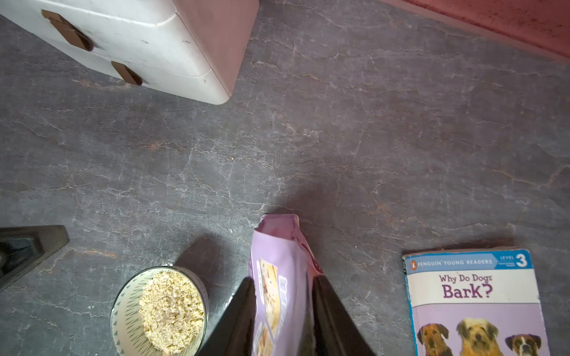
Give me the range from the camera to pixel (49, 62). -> I'd estimate 34.5 centimetres.
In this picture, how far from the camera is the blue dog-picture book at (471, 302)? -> Maybe 26.6 centimetres.
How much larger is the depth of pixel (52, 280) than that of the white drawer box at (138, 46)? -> Roughly 9.7 centimetres farther from the camera.
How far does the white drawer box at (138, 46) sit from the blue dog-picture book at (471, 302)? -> 49.7 centimetres
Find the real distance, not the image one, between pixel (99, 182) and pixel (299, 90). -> That's roughly 34.9 centimetres.
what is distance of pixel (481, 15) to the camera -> Somewhere near 31.5 centimetres.
